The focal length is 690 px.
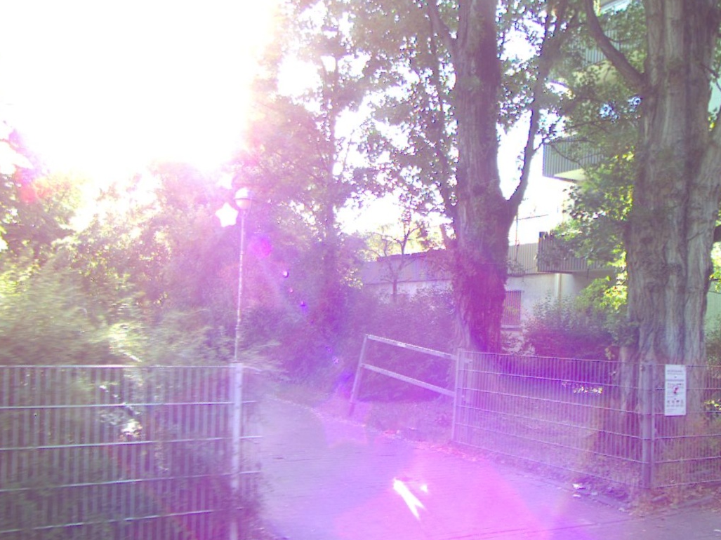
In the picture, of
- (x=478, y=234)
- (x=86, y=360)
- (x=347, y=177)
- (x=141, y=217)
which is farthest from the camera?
(x=141, y=217)

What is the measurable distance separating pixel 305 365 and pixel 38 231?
37608 millimetres

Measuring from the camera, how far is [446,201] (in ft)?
37.8

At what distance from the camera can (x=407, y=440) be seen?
25.8 feet

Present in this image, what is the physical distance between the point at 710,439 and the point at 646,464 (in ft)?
2.09

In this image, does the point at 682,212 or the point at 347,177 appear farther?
the point at 347,177

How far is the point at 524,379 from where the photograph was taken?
44.0 feet

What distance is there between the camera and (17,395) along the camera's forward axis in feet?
11.2

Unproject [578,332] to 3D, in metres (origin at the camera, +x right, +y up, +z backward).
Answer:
(3.75, -1.05, -12.19)

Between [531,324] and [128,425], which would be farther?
[531,324]

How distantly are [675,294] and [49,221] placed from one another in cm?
4234

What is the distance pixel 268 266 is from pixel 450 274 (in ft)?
22.4

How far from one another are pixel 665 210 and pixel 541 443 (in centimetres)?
278

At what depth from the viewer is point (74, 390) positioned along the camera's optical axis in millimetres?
3558

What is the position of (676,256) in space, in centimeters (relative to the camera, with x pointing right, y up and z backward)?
(339, 13, -771)

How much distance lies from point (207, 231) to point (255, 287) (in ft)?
9.98

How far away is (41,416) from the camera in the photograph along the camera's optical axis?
3.62 m

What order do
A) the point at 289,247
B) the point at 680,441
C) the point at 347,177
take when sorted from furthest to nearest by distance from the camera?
the point at 289,247 > the point at 347,177 > the point at 680,441

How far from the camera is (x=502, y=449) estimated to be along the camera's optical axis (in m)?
7.37

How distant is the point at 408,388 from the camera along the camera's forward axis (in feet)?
41.4

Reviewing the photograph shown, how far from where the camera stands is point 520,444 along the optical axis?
749cm

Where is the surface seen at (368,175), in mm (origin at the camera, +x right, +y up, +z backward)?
(114, 1598, -12516)

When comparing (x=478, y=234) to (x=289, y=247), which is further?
(x=289, y=247)
